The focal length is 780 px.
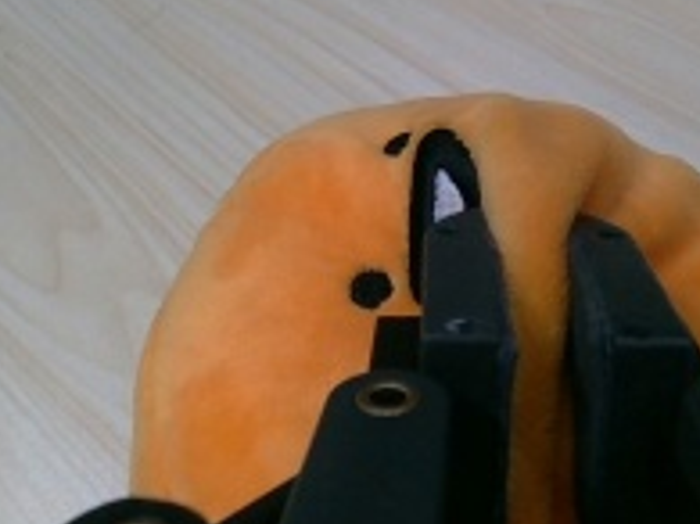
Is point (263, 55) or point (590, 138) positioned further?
point (263, 55)

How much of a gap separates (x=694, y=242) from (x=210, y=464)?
0.078 metres

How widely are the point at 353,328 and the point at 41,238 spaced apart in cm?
18.0

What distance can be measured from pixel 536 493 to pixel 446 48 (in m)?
0.211

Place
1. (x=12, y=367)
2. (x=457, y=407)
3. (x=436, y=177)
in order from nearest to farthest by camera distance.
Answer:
(x=457, y=407) → (x=436, y=177) → (x=12, y=367)

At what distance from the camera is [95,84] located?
29.8cm

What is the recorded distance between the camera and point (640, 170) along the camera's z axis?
0.128 metres

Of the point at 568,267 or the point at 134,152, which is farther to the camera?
the point at 134,152

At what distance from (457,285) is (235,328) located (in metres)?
0.049

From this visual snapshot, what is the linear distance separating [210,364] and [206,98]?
0.587ft

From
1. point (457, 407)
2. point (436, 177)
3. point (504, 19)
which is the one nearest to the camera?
point (457, 407)

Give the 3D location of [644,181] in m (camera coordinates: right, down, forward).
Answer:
(0.049, -0.013, 0.126)

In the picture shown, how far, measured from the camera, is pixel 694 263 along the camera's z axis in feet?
0.368

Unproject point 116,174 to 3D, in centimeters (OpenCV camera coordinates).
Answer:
(-7.7, -3.0, 27.3)

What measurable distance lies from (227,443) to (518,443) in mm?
44

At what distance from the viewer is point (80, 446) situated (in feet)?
0.734

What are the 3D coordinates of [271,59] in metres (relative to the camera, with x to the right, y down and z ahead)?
(-0.028, -0.074, 0.285)

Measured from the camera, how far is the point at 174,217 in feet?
0.844

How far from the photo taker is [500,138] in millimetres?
113

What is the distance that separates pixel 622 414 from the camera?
0.239 ft

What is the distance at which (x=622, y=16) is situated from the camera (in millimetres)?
258

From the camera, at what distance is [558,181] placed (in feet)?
0.349
